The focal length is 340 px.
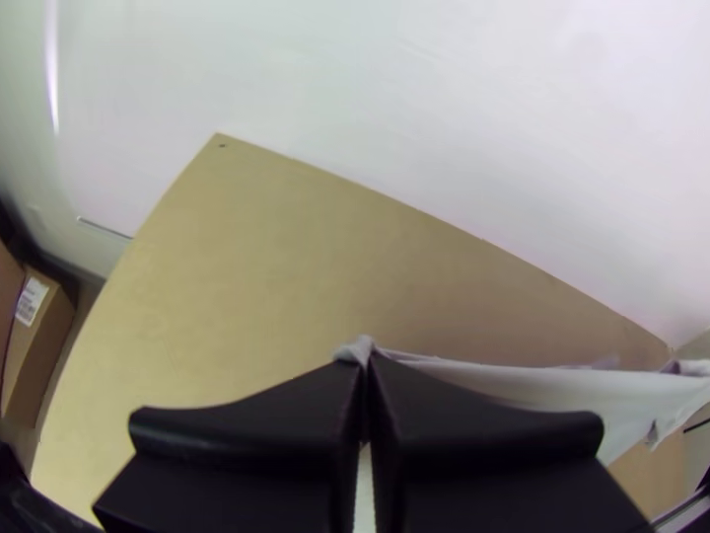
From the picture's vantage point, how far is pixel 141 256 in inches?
12.28

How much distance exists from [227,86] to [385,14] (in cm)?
23.0

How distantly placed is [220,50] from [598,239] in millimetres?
667

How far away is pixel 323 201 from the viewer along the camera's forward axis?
0.447m

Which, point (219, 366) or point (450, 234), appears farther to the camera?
point (450, 234)

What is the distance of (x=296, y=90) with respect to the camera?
0.396m

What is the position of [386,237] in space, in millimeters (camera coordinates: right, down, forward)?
(41, -39, 452)

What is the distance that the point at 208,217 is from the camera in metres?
0.368

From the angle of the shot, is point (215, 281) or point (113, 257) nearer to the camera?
point (215, 281)

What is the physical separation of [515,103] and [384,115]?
0.562 ft

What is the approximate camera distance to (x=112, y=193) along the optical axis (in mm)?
588

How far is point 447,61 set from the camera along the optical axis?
339 millimetres

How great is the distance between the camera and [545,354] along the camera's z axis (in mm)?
444

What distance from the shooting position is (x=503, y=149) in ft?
1.360

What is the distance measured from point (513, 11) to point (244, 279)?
1.392 feet

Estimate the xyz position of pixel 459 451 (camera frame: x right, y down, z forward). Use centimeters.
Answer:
(1.3, 2.3, 3.7)

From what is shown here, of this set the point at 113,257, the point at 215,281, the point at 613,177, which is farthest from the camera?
the point at 113,257

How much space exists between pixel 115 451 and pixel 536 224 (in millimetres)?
627

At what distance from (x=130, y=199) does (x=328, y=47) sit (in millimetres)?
522

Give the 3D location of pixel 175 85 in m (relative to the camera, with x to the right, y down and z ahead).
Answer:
(-0.264, -0.265, 0.395)

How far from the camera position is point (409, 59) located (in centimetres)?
34.6

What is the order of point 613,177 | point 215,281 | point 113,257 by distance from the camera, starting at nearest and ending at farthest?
point 215,281 → point 613,177 → point 113,257

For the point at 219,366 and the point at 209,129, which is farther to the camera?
the point at 209,129
